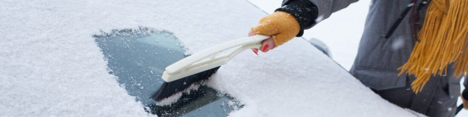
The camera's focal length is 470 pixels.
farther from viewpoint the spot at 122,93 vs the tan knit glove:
the tan knit glove
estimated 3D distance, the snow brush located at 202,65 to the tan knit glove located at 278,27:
21.9 cm
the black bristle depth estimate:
95.9 cm
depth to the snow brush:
95.5 cm
